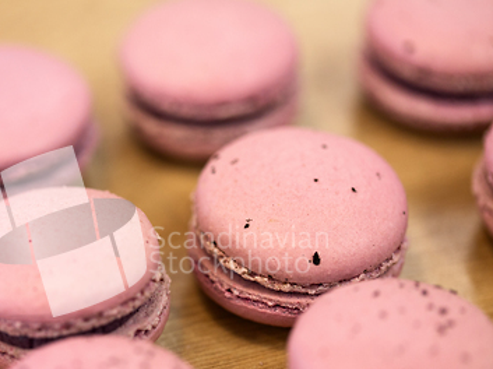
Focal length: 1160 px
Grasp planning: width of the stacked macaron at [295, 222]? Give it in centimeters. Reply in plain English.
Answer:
About 4.9 centimetres, judging by the image.
